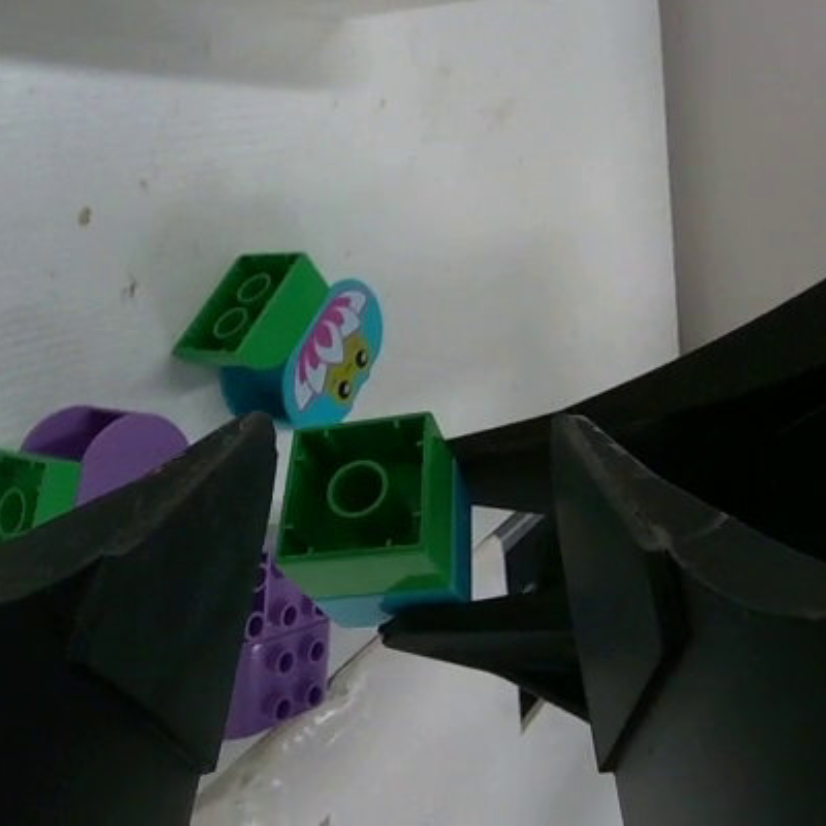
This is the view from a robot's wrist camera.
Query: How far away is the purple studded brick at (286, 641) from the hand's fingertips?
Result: 17 centimeters
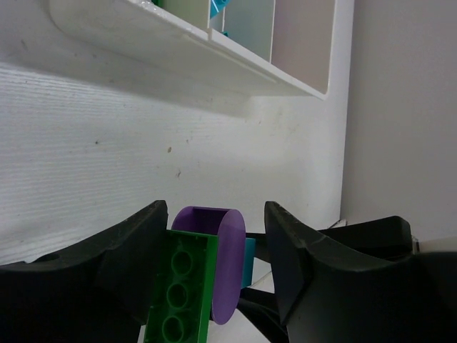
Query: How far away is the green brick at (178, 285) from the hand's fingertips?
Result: 4 centimeters
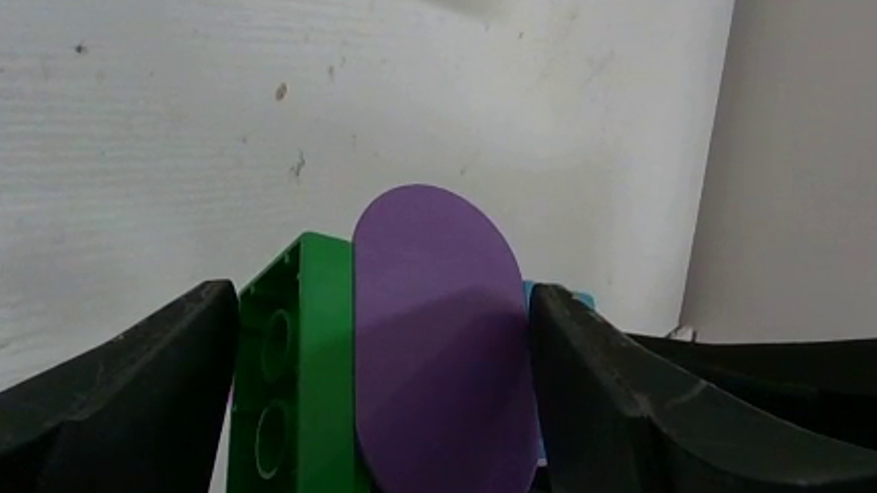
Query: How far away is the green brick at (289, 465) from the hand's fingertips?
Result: 4 centimeters
